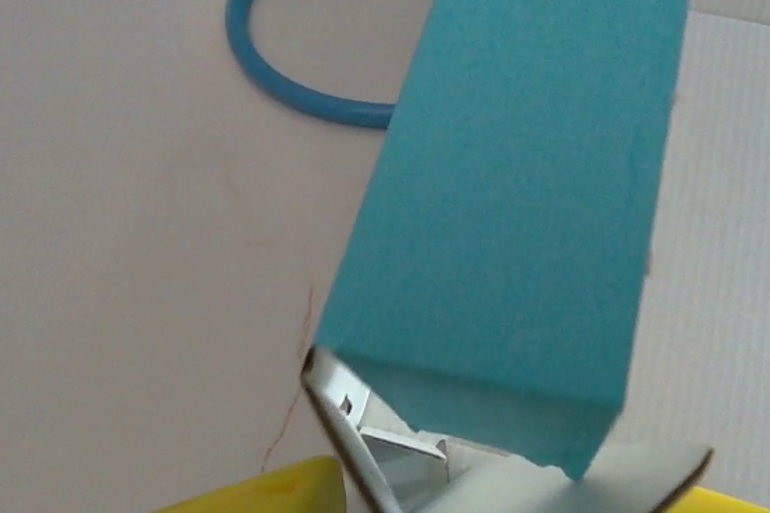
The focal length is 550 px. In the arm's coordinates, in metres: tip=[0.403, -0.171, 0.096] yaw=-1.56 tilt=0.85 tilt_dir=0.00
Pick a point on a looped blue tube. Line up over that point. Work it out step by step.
Looped blue tube: pixel (328, 107)
Spot straight below the gripper: (454, 496)
Error right in the image: about -0.046 m
Error up in the image: about 0.142 m
Image right, in the arm's axes = (cos(yaw), sin(yaw)) = (cos(-1.56), sin(-1.56)) = (0.011, -1.000)
Image up, in the arm's axes = (-sin(yaw), cos(yaw)) = (1.000, 0.011)
Move = error right * image right + error up * image up = -0.046 * (0.011, -1.000) + 0.142 * (1.000, 0.011) = (0.141, 0.048) m
Target = tip + move = (0.403, -0.171) + (0.141, 0.048) = (0.544, -0.123) m
Length of the move = sqrt(0.141^2 + 0.048^2) = 0.149 m
Already lined up (within 0.02 m)? 0.149 >= 0.02, so no
